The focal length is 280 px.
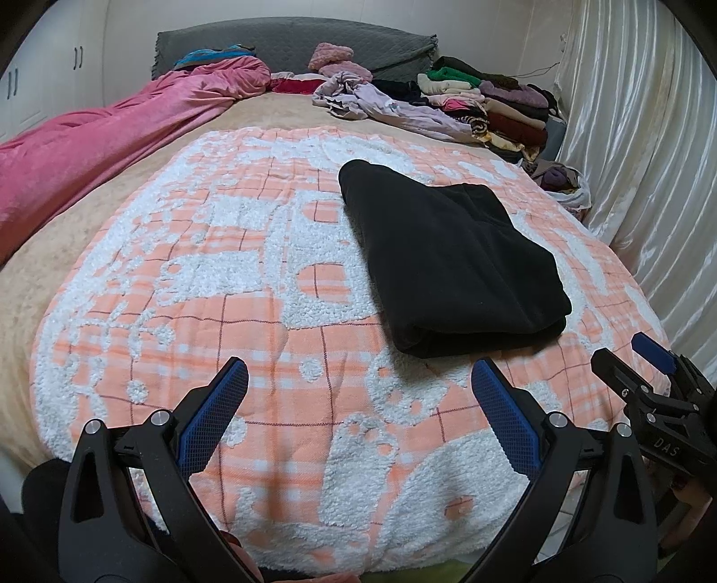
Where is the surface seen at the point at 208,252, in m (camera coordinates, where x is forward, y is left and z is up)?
(0.248, 0.151, 0.033)

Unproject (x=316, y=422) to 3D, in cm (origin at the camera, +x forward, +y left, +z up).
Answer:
(15.9, 2.6, -8.7)

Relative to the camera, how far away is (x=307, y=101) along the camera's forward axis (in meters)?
1.078

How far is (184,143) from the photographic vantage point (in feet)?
1.723

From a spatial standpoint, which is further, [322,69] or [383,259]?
[322,69]

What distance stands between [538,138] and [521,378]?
2017mm

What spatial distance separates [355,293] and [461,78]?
189.2 cm

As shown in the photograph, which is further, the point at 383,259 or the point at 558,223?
the point at 558,223

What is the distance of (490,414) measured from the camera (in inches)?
3.51

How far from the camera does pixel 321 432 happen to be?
15.5 centimetres

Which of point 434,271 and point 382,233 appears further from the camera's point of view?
point 382,233

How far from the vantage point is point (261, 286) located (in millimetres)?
226

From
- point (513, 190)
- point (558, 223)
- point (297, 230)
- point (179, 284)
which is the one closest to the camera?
point (179, 284)

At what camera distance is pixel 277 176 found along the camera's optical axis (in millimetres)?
382

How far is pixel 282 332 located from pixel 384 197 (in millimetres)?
159

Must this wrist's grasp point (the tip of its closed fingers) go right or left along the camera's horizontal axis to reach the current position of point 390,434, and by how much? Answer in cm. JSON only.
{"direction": "right", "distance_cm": 2.1}

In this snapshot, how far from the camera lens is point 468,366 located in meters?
0.203

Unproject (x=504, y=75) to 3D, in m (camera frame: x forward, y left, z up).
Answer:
(1.565, -1.235, 1.773)

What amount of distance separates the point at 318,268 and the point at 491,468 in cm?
22.4

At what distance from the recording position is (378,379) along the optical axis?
0.184m

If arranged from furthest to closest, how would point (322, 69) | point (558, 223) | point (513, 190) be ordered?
point (322, 69), point (513, 190), point (558, 223)

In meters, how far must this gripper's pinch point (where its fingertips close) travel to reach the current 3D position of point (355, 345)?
0.069

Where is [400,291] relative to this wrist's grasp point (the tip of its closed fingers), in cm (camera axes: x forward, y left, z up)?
(5.5, -2.9, 3.1)

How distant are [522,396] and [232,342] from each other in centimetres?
18.3

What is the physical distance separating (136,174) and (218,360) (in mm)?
491

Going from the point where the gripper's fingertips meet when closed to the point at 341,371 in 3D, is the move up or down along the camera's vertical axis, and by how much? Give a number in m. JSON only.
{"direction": "down", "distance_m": 0.024}

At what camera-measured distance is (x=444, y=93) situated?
140.5 cm
